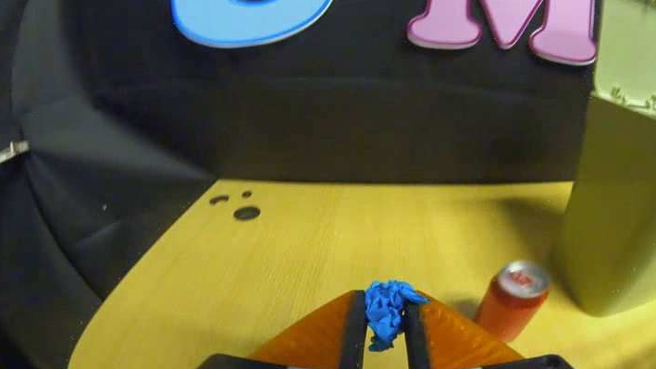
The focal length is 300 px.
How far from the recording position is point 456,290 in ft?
1.146

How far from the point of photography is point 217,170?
0.618 m

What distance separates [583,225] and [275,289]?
43.2 cm

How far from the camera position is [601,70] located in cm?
22.3

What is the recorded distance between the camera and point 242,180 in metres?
0.681

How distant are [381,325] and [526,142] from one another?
1.704 feet

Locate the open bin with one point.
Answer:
[643, 212]

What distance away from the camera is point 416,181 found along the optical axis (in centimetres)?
57.3

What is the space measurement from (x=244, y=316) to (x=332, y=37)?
0.463m

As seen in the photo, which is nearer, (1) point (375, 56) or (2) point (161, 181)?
(1) point (375, 56)

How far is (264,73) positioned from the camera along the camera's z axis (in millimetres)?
452

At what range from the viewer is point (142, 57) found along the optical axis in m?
0.437

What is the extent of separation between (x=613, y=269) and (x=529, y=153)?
13.14 inches

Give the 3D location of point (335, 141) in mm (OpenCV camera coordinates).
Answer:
(12, -87, 533)

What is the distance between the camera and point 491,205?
516 millimetres

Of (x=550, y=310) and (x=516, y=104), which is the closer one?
(x=550, y=310)

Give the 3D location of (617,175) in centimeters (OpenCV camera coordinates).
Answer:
(30.8, -0.4, 20.5)

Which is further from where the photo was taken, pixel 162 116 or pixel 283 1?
pixel 162 116
